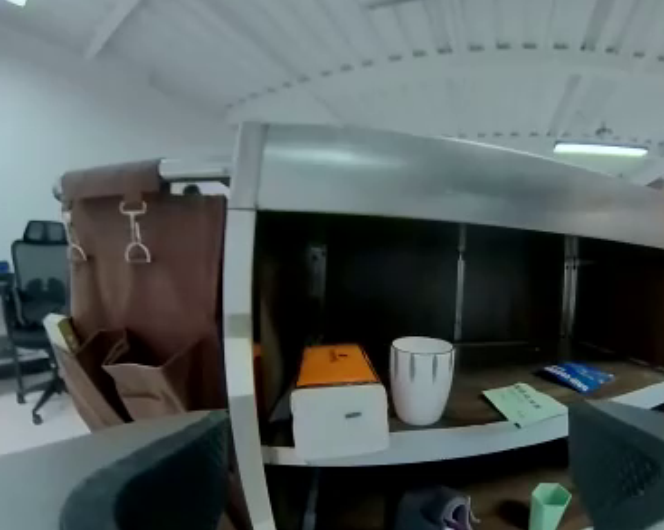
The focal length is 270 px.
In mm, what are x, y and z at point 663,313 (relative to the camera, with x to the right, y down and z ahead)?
(671, 99, 294)

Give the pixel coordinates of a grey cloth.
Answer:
(431, 520)

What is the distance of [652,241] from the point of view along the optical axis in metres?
0.192

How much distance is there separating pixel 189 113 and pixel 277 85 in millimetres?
1076

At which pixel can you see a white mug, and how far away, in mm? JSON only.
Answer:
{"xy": [424, 378], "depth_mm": 277}

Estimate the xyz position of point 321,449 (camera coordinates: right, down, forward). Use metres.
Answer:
(-0.020, 0.186, 0.251)

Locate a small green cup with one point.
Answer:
(550, 505)

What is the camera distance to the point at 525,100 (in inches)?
90.33

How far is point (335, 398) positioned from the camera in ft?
0.807

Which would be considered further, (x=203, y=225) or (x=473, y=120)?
(x=473, y=120)

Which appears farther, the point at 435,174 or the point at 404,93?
the point at 404,93

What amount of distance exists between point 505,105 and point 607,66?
4.206ft

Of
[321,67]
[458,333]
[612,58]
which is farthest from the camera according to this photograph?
[321,67]

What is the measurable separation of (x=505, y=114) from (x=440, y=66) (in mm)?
1340

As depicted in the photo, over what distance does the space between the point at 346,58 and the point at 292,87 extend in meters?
0.765

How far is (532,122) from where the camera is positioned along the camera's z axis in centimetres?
265.9

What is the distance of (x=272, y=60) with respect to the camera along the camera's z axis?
247.9 cm

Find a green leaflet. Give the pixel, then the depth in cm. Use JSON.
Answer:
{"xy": [525, 400], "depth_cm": 28.1}

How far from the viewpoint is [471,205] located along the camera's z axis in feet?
0.739

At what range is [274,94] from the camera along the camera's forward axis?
3007 mm

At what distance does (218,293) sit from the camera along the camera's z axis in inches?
11.20

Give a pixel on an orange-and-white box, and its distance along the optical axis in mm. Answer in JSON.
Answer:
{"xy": [337, 393], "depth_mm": 246}
